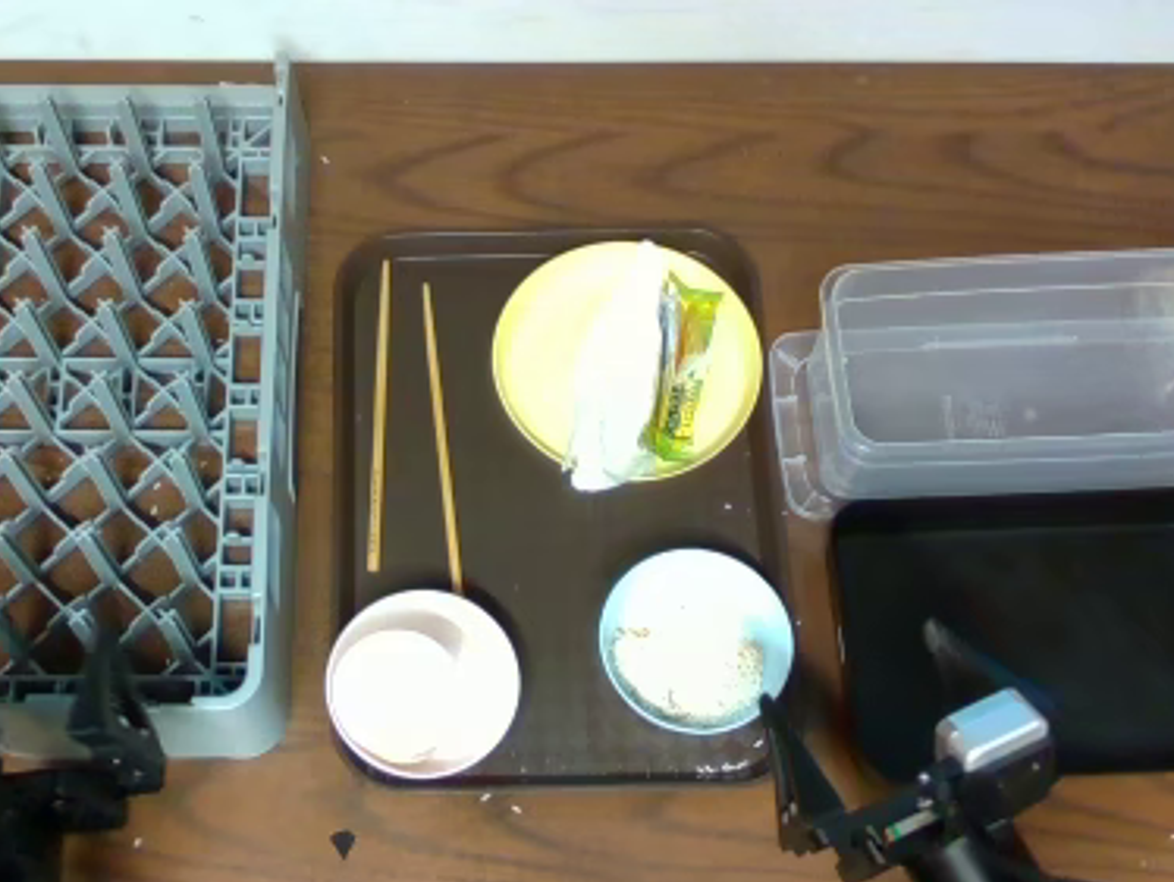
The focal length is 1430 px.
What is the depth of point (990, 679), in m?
0.72
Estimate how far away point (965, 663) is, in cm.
72.7
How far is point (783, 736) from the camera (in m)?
0.71
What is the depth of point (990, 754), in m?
0.74
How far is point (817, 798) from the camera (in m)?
0.69
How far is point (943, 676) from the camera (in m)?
0.75
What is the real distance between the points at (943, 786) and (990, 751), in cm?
7.5
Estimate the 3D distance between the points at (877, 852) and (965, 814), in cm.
4.7
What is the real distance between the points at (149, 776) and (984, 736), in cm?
42.8
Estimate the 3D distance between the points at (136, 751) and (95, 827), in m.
0.05
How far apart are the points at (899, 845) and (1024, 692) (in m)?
0.11
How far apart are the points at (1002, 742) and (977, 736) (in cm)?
2.3
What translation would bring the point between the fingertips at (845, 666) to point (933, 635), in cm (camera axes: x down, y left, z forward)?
-1.6, -4.6, 0.0
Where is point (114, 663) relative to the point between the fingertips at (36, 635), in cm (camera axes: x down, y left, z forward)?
1.3, -4.8, -3.2
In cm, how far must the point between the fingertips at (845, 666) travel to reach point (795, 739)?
6.0
